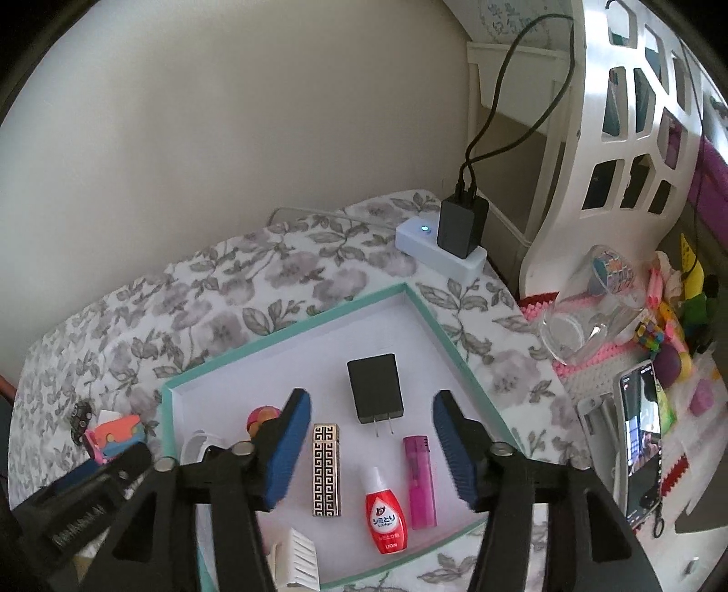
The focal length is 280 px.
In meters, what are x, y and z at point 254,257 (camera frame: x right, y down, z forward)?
(-0.168, -0.094, 0.381)

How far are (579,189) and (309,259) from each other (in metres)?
0.338

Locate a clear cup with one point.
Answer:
[588,314]

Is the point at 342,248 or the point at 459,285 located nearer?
the point at 459,285

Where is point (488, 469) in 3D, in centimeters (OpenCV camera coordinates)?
(3.4, 4.3, 6.7)

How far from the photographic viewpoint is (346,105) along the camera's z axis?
1.120 feet

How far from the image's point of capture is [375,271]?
1.118ft

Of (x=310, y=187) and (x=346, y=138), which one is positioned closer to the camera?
(x=346, y=138)

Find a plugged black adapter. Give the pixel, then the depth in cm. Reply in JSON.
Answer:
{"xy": [455, 227], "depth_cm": 27.9}

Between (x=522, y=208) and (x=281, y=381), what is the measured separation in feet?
1.296

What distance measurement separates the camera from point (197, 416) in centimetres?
24.6

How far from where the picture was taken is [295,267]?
360 millimetres

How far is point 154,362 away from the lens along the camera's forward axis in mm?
295

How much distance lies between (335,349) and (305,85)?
38.4 cm

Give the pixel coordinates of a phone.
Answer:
[637,441]

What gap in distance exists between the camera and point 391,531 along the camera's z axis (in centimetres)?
16.3

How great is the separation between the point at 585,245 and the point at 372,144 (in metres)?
0.359

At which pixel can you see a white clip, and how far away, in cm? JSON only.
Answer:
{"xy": [298, 555], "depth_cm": 14.3}

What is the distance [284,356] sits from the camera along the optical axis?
0.280 meters

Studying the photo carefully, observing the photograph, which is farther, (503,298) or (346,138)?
(346,138)

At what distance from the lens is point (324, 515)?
6.93 inches

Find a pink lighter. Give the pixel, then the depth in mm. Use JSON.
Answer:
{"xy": [418, 478], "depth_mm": 194}

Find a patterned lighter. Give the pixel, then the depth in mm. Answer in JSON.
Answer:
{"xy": [325, 469], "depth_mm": 198}
